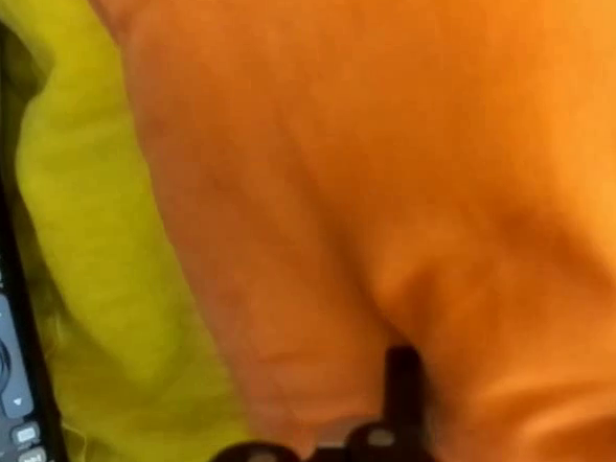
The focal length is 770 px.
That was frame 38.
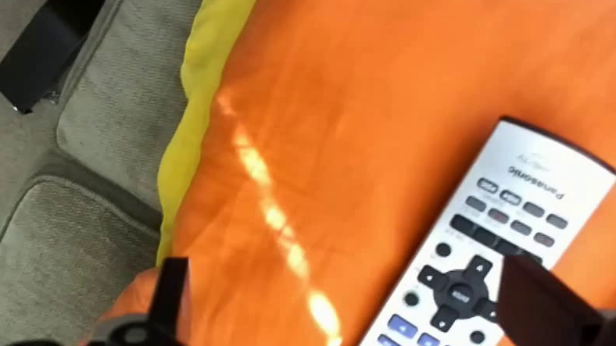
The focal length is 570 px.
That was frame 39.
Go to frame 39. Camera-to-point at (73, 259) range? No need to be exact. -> 509 mm or so.
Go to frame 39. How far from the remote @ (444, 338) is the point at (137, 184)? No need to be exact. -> Around 334 mm, point to point.
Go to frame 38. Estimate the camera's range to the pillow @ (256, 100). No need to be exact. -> Depth: 150 mm.
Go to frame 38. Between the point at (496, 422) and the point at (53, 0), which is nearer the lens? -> It's the point at (496, 422).
